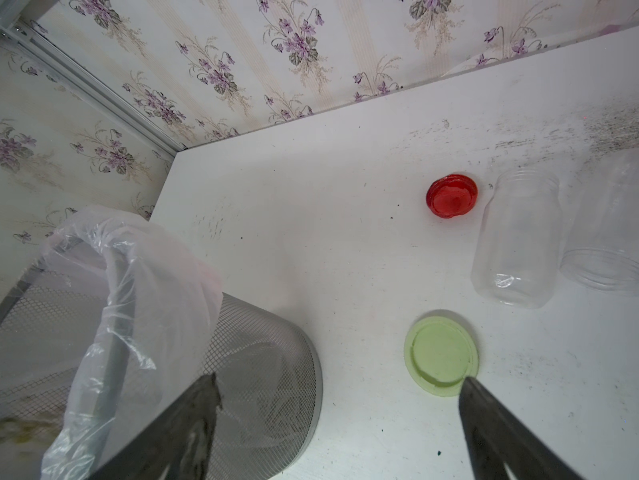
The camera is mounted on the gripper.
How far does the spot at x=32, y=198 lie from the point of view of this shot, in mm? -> Looks like 616mm.
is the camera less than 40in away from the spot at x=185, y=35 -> Yes
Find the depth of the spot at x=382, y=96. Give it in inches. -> Depth: 20.1in.
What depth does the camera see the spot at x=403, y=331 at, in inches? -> Roughly 13.2in from the viewpoint.
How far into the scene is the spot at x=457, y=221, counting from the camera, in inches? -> 13.9in, roughly.
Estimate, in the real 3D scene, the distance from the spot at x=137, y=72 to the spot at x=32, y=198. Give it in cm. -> Around 34.1cm, point to point.
